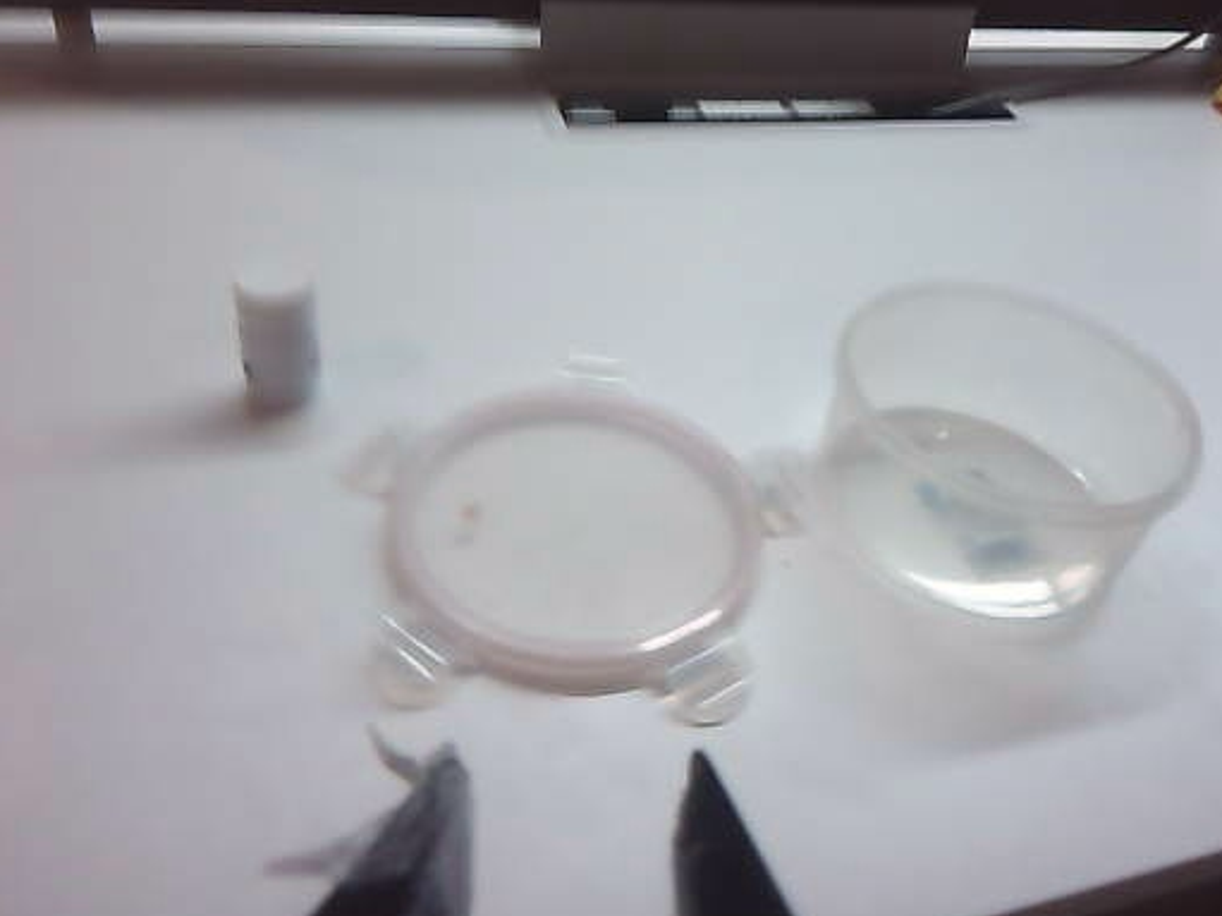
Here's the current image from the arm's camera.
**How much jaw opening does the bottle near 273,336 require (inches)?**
1.3

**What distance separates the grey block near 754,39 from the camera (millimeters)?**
857

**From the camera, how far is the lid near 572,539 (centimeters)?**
45.6

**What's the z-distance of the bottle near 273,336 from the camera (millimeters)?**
475

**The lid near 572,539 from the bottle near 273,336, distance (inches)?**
6.3

